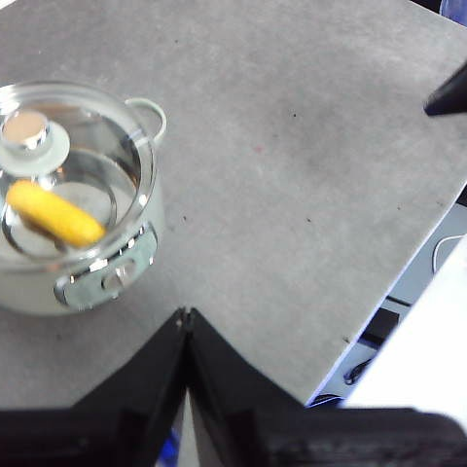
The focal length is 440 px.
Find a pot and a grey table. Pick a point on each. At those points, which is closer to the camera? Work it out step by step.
Pot: at (14, 287), depth ≈ 43.5 cm
Grey table: at (305, 195), depth ≈ 61.4 cm
Comparison: 43.5 < 61.4
Closer to the camera: pot
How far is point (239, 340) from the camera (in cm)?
51.6
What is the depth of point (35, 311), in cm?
48.6
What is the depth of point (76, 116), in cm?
50.6
